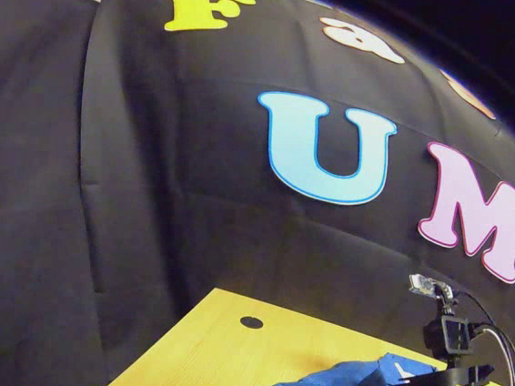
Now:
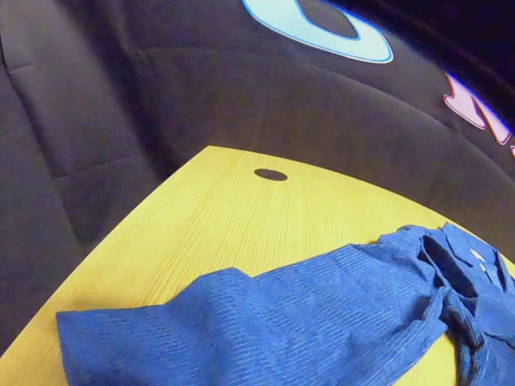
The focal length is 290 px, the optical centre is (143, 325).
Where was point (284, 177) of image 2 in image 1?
[260, 324]
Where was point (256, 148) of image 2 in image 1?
[249, 292]
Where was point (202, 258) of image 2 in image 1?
[192, 383]
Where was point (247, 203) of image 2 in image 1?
[227, 347]
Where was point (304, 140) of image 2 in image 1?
[283, 289]
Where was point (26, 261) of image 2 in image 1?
[61, 354]
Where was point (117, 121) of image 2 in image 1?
[151, 258]
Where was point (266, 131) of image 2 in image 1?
[256, 282]
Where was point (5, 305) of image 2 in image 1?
[36, 384]
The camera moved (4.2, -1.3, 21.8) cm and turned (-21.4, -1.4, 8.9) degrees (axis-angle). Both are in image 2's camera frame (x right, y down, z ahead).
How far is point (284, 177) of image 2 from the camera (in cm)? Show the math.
In image 1: (260, 324)
Lens distortion: too large to triangulate
Depth ≈ 37.3 cm
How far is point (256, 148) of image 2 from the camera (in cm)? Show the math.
In image 1: (249, 292)
Lens distortion: too large to triangulate
Depth ≈ 45.1 cm
